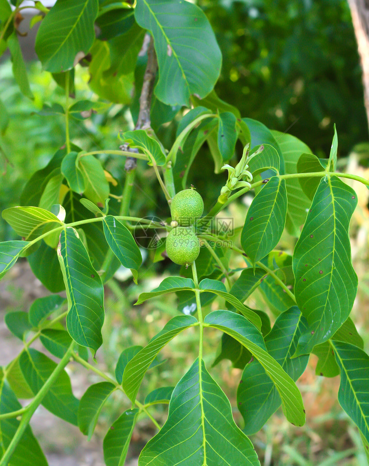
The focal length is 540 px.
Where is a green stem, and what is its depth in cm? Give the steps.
Location: (98, 219)
Edges: (28, 242), (170, 226)
Apparent span = √((170 − 28)² + (242 − 226)²) = 143 px
Actual span ≈ 13.7 cm
Distance = focal length × actual span ÷ apparent span = 540 × 13.7 ÷ 143 = 51.7 cm
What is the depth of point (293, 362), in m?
0.52
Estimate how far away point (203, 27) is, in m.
0.62
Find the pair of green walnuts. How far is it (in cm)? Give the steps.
Location: (184, 232)
Edges: (180, 264), (189, 189)
Apparent span = √((189 − 180)² + (264 − 189)²) = 76 px
Actual span ≈ 7.3 cm
Distance = focal length × actual span ÷ apparent span = 540 × 7.3 ÷ 76 = 51.9 cm
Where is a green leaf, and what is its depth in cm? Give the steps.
Location: (325, 263)
Edges: (309, 352), (334, 176)
Apparent span = √((334 − 309)² + (352 − 176)²) = 178 px
Actual span ≈ 16.1 cm
Distance = focal length × actual span ÷ apparent span = 540 × 16.1 ÷ 178 = 48.8 cm
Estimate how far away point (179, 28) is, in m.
0.62
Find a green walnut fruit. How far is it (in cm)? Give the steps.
Location: (182, 245)
Edges: (178, 226), (186, 263)
Apparent span = √((186 − 178)² + (263 − 226)²) = 38 px
Actual span ≈ 3.6 cm
Distance = focal length × actual span ÷ apparent span = 540 × 3.6 ÷ 38 = 51.2 cm
